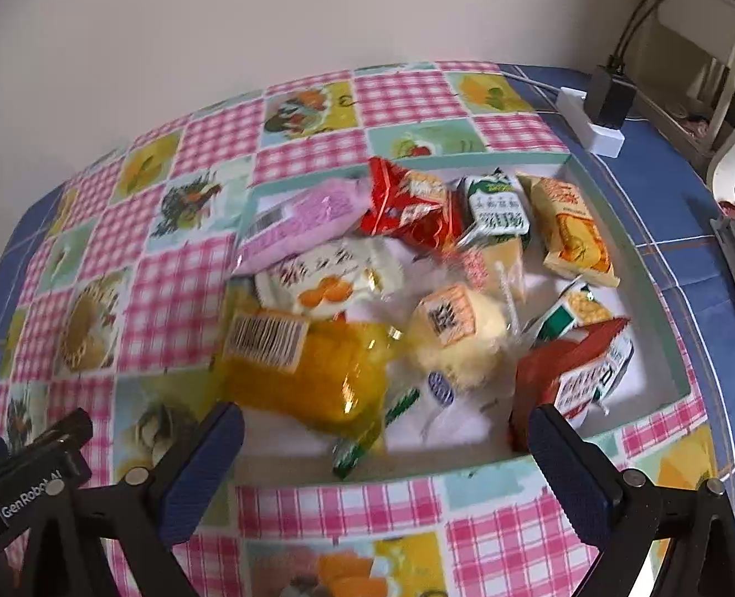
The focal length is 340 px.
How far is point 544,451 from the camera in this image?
0.276 ft

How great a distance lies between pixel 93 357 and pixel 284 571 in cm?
25.7

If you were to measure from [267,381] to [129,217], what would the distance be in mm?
348

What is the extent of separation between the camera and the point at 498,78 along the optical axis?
0.39 m

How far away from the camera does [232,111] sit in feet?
1.33

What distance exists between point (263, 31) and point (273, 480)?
0.53 meters

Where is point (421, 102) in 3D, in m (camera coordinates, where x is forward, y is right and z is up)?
(0.370, 0.065, 0.244)

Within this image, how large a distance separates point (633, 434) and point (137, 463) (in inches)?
13.91

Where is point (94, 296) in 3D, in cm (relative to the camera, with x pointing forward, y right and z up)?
(28.7, -30.2, 0.4)

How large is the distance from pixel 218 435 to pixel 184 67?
536 mm

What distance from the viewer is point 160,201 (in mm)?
342

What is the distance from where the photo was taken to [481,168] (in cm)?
27.0

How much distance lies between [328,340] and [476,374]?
0.08m

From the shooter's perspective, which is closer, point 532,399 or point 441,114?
point 532,399

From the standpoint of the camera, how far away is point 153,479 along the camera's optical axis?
0.206ft

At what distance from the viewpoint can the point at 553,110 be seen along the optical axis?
0.35 meters

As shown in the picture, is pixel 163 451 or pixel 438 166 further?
pixel 438 166

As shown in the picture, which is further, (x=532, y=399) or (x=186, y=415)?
(x=186, y=415)

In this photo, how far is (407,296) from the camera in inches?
8.19

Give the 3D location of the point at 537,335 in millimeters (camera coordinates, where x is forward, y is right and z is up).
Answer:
(173, 95, -20)

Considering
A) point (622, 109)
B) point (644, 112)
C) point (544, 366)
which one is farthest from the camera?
point (644, 112)

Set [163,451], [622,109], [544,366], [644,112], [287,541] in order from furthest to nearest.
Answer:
[644,112] → [622,109] → [163,451] → [287,541] → [544,366]

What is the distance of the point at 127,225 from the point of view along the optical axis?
33.4cm
